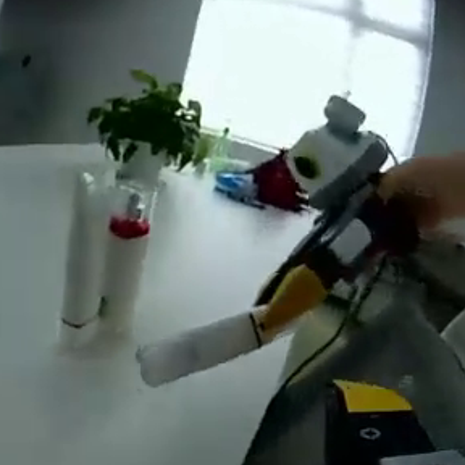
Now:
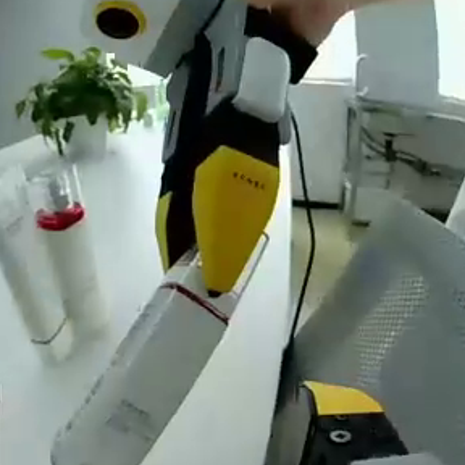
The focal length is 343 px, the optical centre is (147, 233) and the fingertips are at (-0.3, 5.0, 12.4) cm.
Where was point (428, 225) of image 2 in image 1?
[426, 331]
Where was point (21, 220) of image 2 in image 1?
[101, 217]
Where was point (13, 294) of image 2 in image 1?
[67, 277]
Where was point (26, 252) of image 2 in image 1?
[92, 246]
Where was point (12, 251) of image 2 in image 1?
[86, 240]
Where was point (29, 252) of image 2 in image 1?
[94, 247]
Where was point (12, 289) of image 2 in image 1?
[68, 272]
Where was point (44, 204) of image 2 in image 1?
[120, 210]
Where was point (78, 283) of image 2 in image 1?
[121, 288]
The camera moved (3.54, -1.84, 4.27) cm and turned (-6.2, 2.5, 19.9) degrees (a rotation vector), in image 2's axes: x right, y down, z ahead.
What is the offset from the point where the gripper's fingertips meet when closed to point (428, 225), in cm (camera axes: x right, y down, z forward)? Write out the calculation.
Same point in image 1: (426, 331)
Lens distortion: noticeable, but triangulation still works here
Corrected for the turn = (426, 331) rotated by (6.2, -2.5, -19.9) degrees = (409, 197)
Disparity in y = 197 - 225 = -28 px
Pixels from centre = 197 - 233 = -36 px
Depth = (focal length * move down - pixels from centre * move ahead) / disparity = (343 * (-1.84) - (-36) * 4.27) / (-28) = (-631.12 - (-153.72)) / (-28) = -477.4 / (-28) = 17.1 cm
Right of the camera ≈ 18.7 cm
Down from the camera ≈ -0.5 cm
From the fingertips = (right, down, depth) - fingertips = (18.7, -0.5, 17.1) - (-0.3, 5.0, 12.4) = (19.0, -5.5, 4.7) cm
Between the fingers? no
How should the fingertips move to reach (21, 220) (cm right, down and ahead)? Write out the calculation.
Same point in image 1: (101, 217)
Lens distortion: too large to triangulate
Depth by eye ≈ 25.0 cm
Right of the camera ≈ -9.7 cm
Down from the camera ≈ -1.0 cm
From the fingertips = (right, down, depth) - fingertips = (-9.7, -1.0, 25.0) - (-0.3, 5.0, 12.4) = (-9.4, -6.0, 12.6) cm
Between the fingers? no
